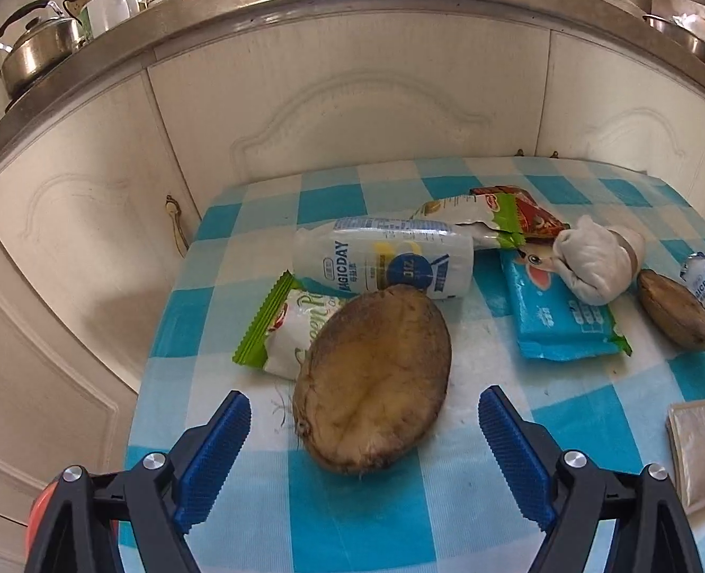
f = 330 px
Q1. Would you say the checked worktop located at 364,532 sits under 5.3 cm away from the camera?
[A] No
[B] Yes
A1. [A]

Q2. Would you say the spot at pixel 176,267 sits under 90 cm away from the camera?
[A] No
[B] Yes
A2. [B]

Q3. Would you say the spot at pixel 297,428 sits under 28 cm away from the camera?
[A] No
[B] Yes
A3. [B]

Q4. Would you say the spot at pixel 453,391 sits under 20 cm away from the camera?
[A] Yes
[B] No
A4. [A]

Q5. Would you say the spot at pixel 616,319 sits under 7 cm away from the camera?
[A] Yes
[B] No
A5. [B]

Q6. Would you say the spot at pixel 529,143 sits under 50 cm away from the camera?
[A] Yes
[B] No
A6. [A]

